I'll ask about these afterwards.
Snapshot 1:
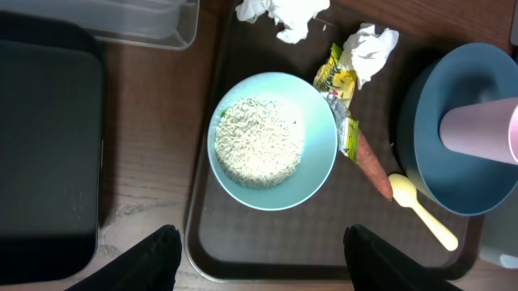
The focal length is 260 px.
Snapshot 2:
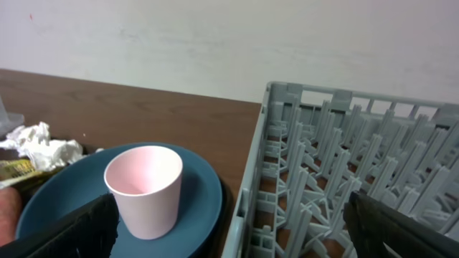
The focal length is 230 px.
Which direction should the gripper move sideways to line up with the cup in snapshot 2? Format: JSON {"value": "left"}
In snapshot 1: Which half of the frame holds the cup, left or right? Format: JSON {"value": "right"}
